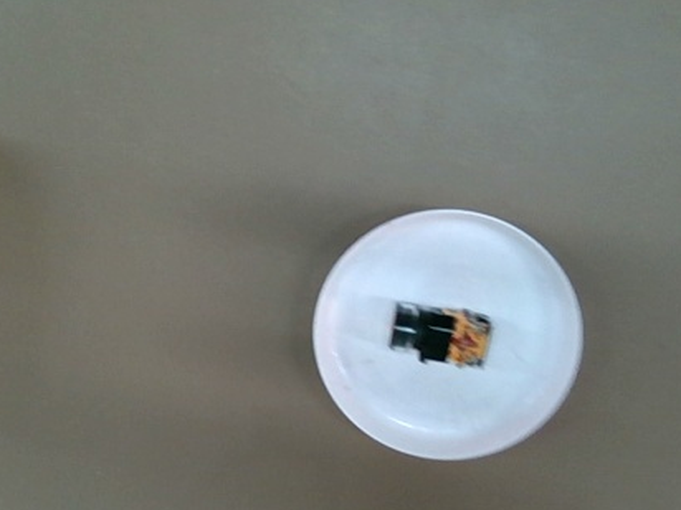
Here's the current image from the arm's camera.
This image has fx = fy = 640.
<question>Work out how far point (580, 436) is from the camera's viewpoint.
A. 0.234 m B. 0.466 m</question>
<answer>B</answer>
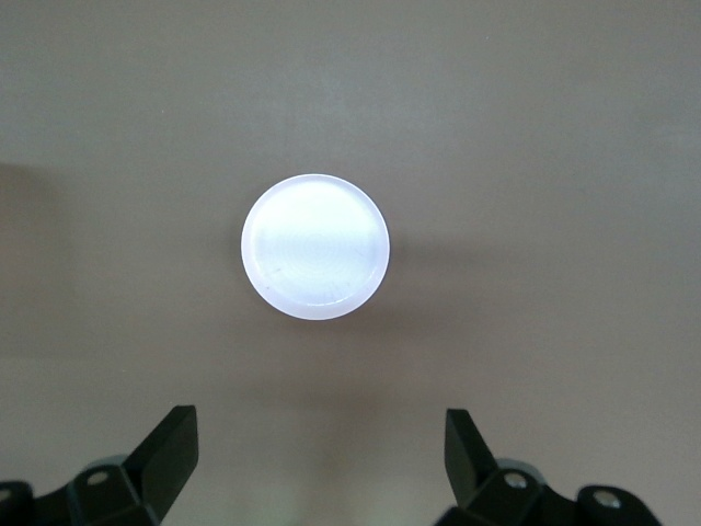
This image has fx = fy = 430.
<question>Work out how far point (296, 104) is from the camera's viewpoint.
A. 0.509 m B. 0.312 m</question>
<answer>A</answer>
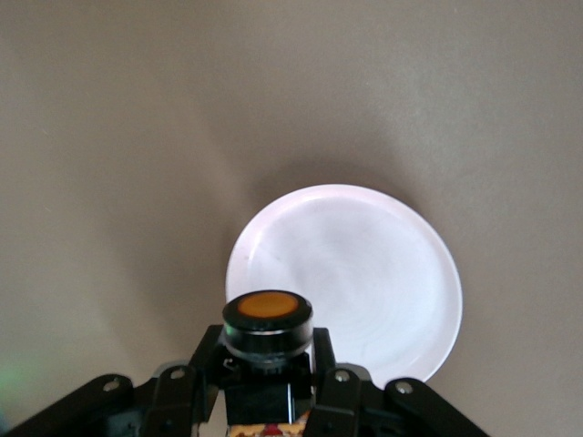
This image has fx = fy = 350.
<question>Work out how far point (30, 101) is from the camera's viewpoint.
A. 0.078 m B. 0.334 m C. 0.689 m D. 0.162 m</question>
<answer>B</answer>
